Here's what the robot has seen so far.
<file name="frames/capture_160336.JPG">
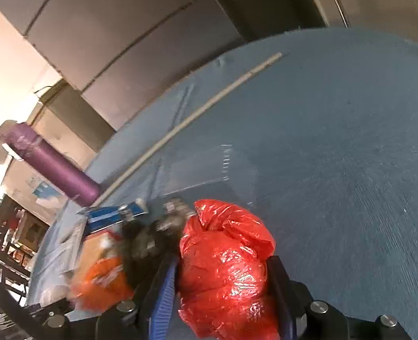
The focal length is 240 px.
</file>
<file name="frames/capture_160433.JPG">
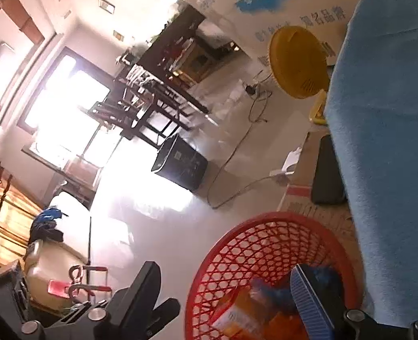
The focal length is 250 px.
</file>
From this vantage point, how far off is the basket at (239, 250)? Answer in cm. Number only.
31.6
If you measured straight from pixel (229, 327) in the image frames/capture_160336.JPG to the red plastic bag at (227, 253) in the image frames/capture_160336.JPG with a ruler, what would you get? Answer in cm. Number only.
3.5
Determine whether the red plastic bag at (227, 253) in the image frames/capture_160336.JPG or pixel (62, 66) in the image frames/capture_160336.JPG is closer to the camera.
red plastic bag at (227, 253) in the image frames/capture_160336.JPG
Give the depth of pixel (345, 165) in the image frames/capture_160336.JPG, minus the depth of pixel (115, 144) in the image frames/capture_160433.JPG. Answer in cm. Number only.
-511.8
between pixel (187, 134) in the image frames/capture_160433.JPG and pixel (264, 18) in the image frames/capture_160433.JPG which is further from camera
pixel (187, 134) in the image frames/capture_160433.JPG
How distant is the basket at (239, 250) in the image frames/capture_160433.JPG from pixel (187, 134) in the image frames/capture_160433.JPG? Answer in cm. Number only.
201.8
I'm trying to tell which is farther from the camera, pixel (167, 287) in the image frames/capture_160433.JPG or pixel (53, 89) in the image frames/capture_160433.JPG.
pixel (53, 89) in the image frames/capture_160433.JPG
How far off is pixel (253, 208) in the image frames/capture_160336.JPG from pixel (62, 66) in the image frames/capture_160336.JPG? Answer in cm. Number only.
82.4
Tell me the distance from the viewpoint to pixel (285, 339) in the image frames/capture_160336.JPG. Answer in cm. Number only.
6.8
